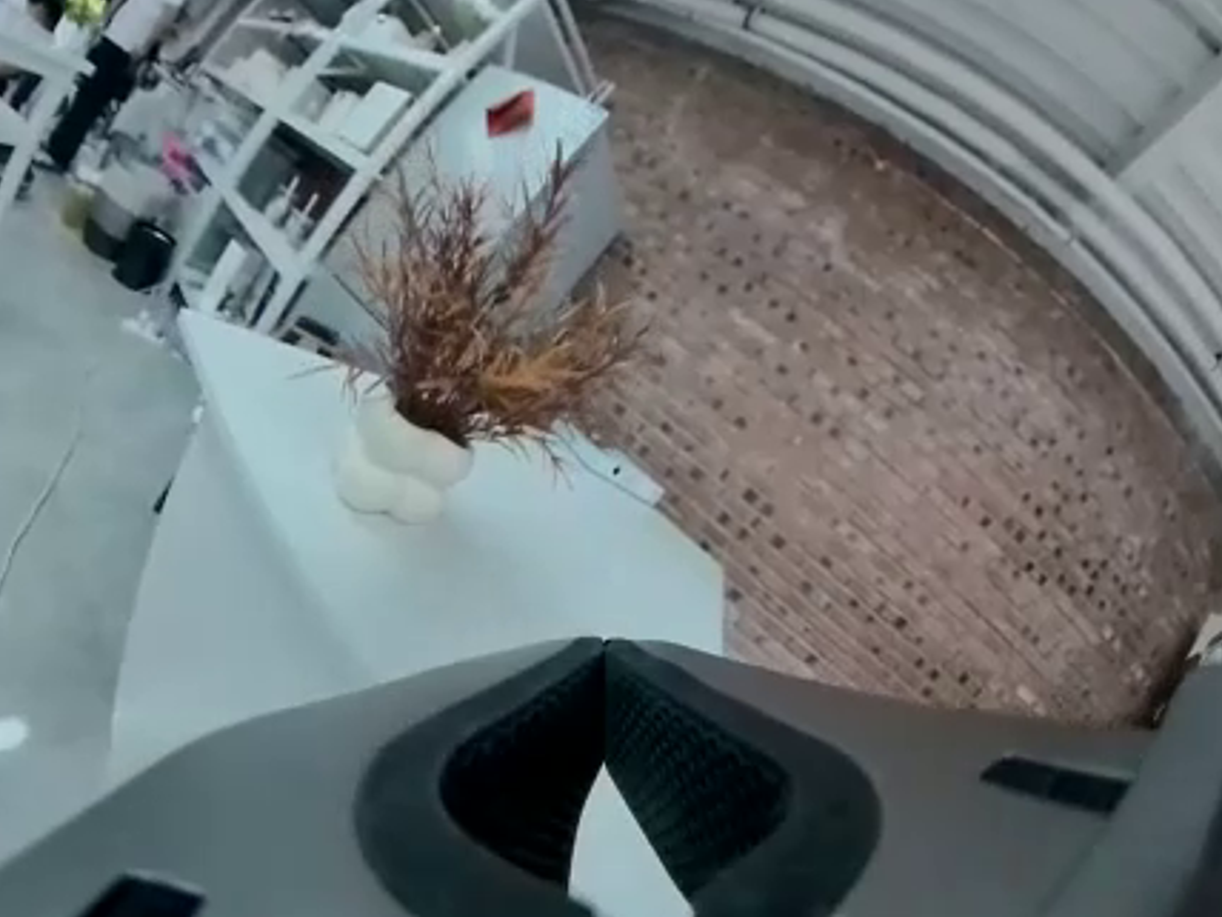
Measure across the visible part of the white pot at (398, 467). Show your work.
Actual span ≈ 9.0 cm
Edges: (347, 439), (444, 499)
Span in pixels = √((444 - 347)² + (499 - 439)²) = 114 px
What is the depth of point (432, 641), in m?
0.253
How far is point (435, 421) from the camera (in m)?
0.314
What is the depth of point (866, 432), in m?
1.425
